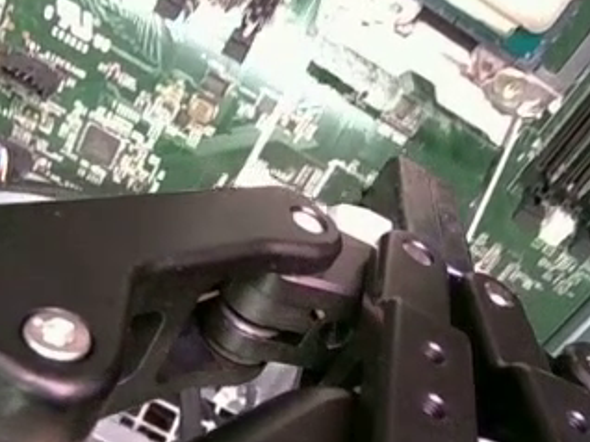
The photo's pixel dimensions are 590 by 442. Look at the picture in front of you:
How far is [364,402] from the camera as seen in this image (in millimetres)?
87

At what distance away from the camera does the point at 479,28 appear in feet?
0.653

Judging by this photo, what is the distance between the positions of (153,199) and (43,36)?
0.143 metres

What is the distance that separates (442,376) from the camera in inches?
3.59

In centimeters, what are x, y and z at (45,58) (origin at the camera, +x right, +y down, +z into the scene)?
(-7.5, -4.9, 23.1)

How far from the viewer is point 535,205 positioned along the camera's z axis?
209 mm

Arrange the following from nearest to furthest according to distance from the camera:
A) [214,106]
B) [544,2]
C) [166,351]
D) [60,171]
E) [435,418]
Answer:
[435,418] < [166,351] < [544,2] < [214,106] < [60,171]

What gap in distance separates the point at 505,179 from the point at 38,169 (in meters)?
0.152

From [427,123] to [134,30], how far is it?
0.090 meters

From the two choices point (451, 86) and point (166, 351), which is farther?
point (451, 86)

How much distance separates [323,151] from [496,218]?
0.059 metres

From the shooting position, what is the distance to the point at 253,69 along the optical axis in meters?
0.221

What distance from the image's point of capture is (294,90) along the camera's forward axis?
8.76 inches

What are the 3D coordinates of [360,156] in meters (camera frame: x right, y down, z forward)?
(0.021, -0.020, 0.229)

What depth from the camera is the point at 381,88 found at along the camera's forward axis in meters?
0.218

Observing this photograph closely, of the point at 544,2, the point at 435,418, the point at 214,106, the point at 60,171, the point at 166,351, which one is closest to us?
the point at 435,418

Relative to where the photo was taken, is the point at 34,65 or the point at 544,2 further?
the point at 34,65

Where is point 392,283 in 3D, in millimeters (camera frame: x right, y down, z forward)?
(15, 10, 112)

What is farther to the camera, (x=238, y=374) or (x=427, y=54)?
(x=427, y=54)

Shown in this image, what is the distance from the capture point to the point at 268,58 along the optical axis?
21.9 cm

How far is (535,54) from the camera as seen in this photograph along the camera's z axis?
20.1 cm

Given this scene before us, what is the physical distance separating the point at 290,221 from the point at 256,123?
11.8 cm

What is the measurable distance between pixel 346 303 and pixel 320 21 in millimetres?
118
